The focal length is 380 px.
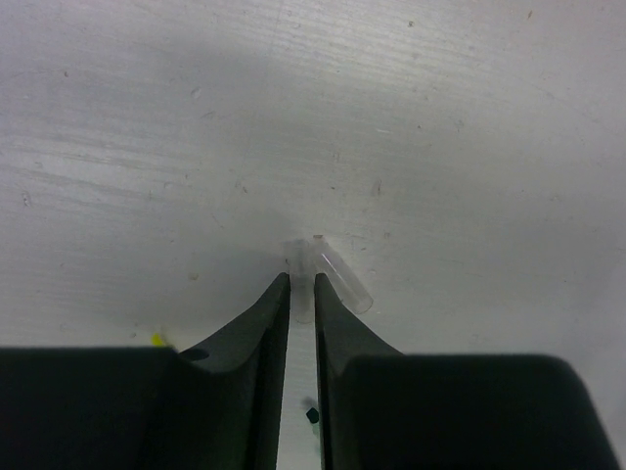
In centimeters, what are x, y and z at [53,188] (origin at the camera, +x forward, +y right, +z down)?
(12.6, -8.9, -1.7)

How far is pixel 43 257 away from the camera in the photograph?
13.5 centimetres

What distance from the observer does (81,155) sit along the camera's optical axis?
124 mm

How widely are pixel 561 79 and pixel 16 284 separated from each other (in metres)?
0.214

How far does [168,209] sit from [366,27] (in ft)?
0.298

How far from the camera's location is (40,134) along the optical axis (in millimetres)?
120

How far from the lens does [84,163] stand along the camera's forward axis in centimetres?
12.5

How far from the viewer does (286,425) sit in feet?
0.600

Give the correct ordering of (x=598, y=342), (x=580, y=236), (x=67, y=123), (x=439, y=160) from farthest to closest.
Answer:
(x=598, y=342), (x=580, y=236), (x=439, y=160), (x=67, y=123)

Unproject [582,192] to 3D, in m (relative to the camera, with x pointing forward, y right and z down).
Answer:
(0.160, 0.112, -0.019)

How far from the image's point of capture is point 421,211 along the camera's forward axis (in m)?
0.151

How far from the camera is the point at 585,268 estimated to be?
0.176 metres

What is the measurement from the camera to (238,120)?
0.419ft

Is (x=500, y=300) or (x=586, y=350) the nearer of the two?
(x=500, y=300)

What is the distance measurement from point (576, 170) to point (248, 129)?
13.3 cm

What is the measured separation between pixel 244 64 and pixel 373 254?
8.4cm

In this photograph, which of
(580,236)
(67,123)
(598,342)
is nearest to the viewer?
(67,123)

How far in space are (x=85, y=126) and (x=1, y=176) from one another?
33mm

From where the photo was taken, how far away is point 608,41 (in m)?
0.137

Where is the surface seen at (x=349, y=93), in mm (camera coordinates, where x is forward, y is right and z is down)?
(130, 10, -49)

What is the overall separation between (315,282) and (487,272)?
0.079 metres

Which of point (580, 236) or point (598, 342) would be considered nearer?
point (580, 236)

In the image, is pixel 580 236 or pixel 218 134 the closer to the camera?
pixel 218 134
